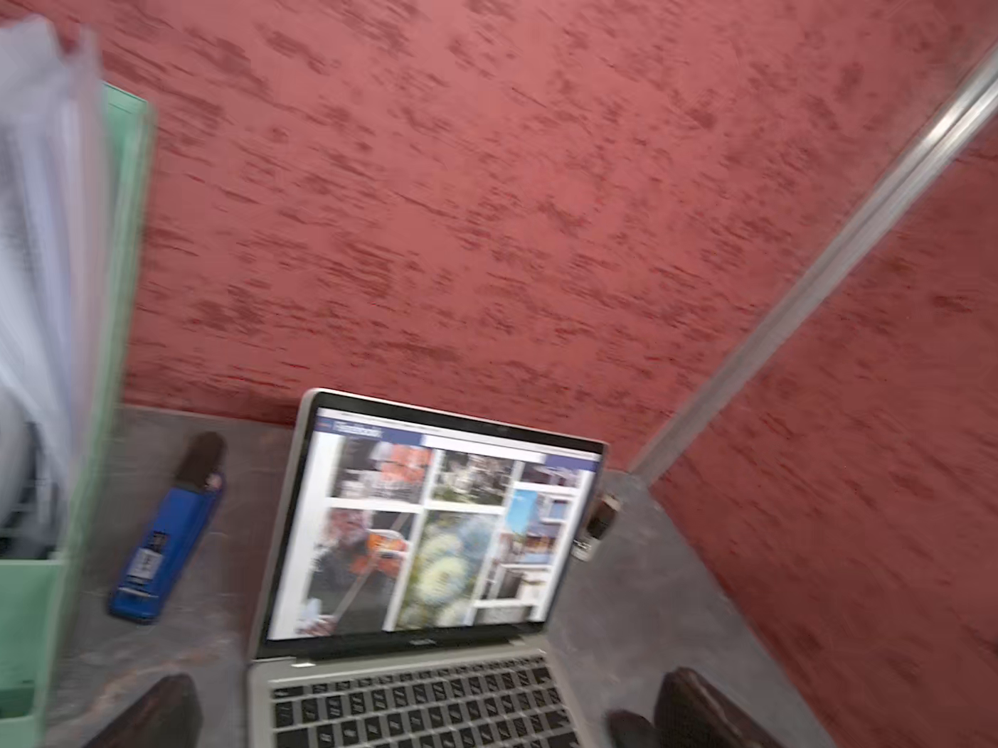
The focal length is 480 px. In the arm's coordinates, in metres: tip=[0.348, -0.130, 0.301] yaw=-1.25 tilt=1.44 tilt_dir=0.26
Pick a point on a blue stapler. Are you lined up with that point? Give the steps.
Blue stapler: pixel (167, 545)
Where the gripper would land if lowered straight down: below the picture
Gap right in the picture ~ -0.102 m
Gap up in the picture ~ 0.198 m
Picture right, in the arm's axes = (cos(yaw), sin(yaw)) = (cos(-1.25), sin(-1.25)) = (0.315, -0.949)
Picture up, in the arm's axes = (-sin(yaw), cos(yaw)) = (0.949, 0.315)
Move = gap right * picture right + gap up * picture up = -0.102 * (0.315, -0.949) + 0.198 * (0.949, 0.315) = (0.156, 0.159) m
Target = tip + move = (0.348, -0.130) + (0.156, 0.159) = (0.504, 0.029) m
Length of the move = sqrt(0.156**2 + 0.159**2) = 0.223 m
Lined up (within 0.02 m)? 0.223 >= 0.02, so no
